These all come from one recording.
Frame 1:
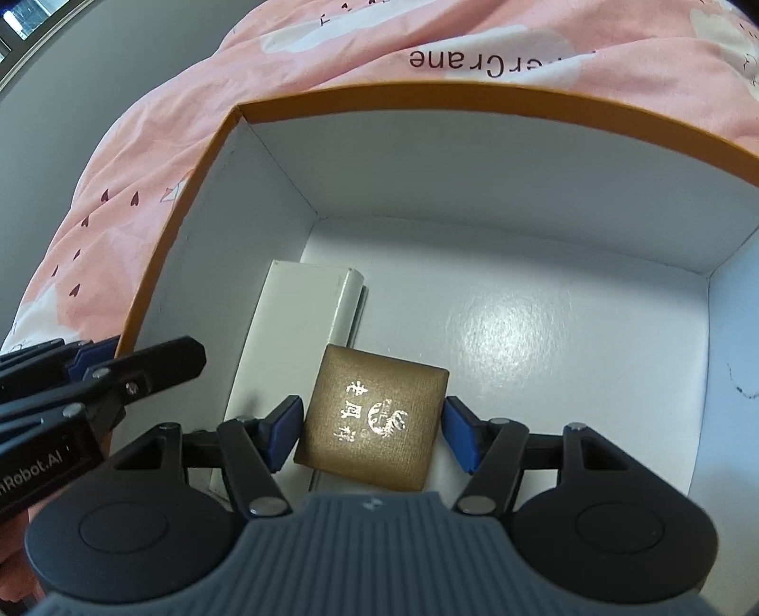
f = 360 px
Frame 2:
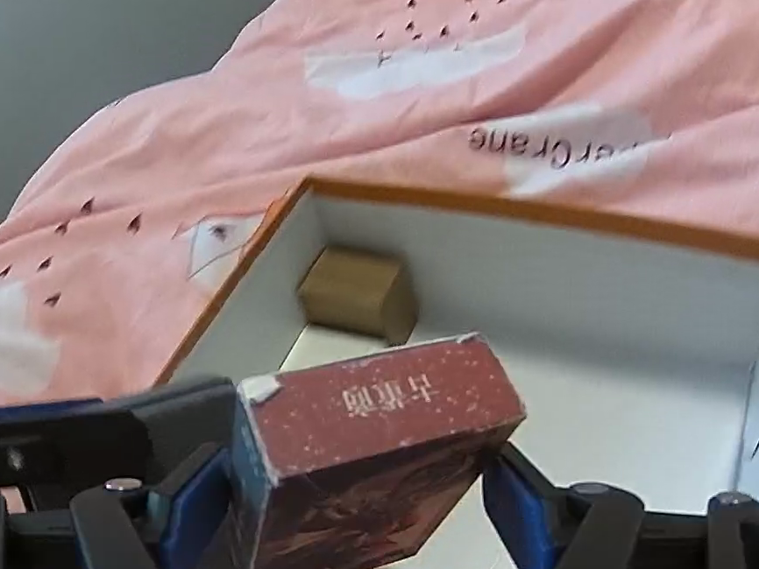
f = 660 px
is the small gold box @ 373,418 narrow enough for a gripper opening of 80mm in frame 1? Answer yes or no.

Yes.

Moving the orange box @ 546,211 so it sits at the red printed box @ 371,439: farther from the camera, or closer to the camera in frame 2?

Closer.

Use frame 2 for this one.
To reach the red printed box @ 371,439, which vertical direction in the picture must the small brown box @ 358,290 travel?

Down.

